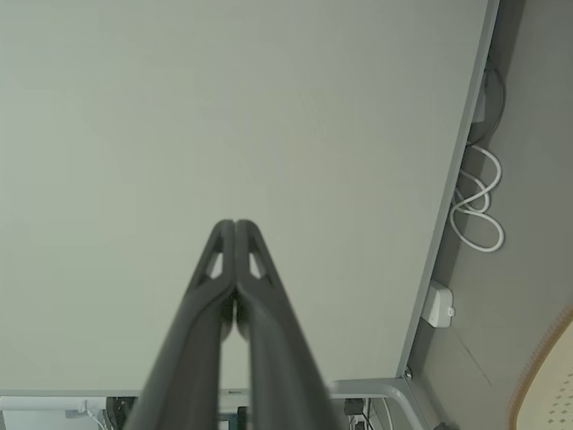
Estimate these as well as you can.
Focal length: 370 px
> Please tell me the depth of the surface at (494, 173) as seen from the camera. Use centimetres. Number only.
74
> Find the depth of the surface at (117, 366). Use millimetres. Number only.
844
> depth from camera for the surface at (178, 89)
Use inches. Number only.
23
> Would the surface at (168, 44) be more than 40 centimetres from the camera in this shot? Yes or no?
Yes.
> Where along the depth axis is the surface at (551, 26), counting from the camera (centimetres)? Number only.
60
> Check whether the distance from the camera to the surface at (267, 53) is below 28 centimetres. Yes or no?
No.
